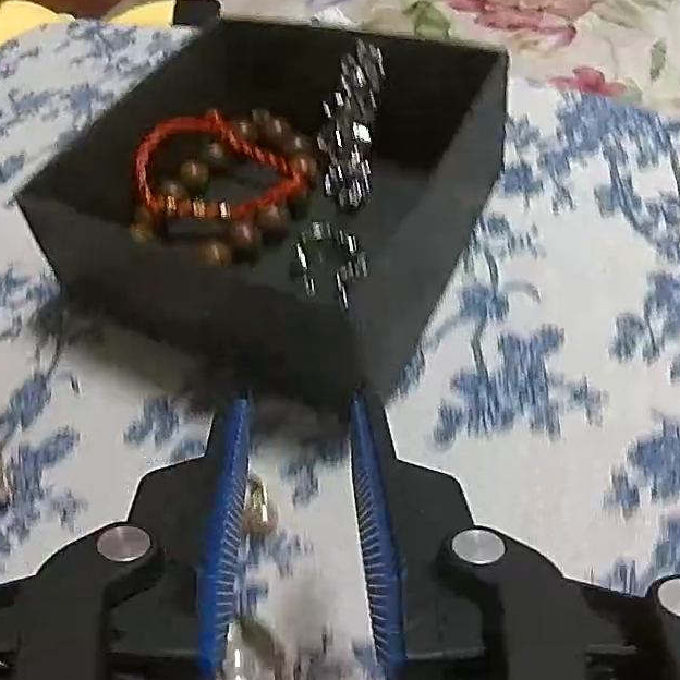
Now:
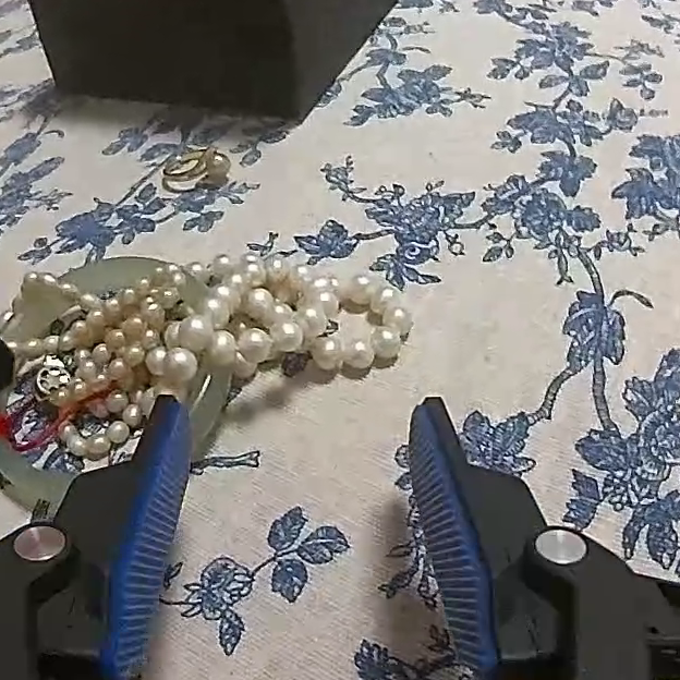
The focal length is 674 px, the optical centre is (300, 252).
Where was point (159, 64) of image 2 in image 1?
[187, 329]
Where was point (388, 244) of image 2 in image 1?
hidden
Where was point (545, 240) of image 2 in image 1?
hidden
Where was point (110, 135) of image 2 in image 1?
[130, 406]
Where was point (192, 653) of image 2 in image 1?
out of view
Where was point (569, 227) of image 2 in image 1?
hidden
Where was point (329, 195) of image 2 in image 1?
hidden
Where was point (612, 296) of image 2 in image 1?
out of view
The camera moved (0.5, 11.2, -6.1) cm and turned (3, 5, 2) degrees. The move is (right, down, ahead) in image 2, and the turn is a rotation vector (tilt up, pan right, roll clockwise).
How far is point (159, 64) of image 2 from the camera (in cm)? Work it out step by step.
Same point in image 1: (187, 329)
Lens distortion: too large to triangulate
Depth ≈ 26.0 cm
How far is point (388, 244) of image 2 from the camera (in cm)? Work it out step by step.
Same point in image 1: hidden, so can't triangulate
Depth ≈ 19.6 cm
